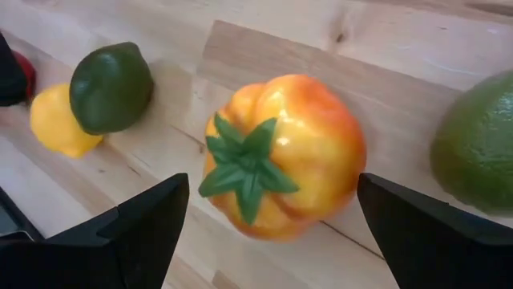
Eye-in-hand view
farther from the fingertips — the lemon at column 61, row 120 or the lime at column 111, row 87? lemon
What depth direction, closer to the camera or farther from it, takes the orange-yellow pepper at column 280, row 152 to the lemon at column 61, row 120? farther
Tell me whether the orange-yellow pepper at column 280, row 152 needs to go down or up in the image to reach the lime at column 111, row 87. up
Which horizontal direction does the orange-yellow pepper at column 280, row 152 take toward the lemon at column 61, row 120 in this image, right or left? left
